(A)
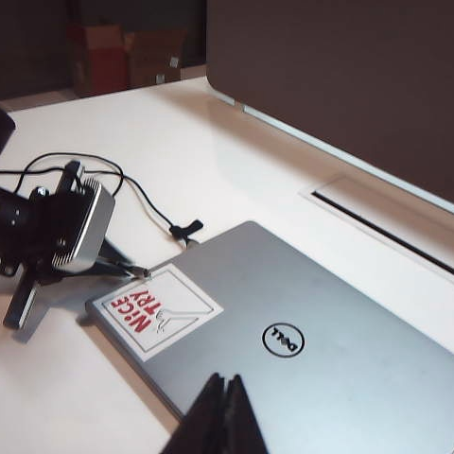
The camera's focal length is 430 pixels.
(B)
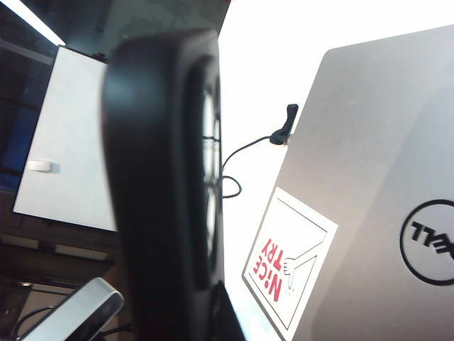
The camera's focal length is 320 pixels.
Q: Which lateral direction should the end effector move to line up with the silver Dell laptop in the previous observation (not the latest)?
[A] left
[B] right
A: [B] right
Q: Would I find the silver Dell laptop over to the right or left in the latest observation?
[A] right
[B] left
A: [A] right
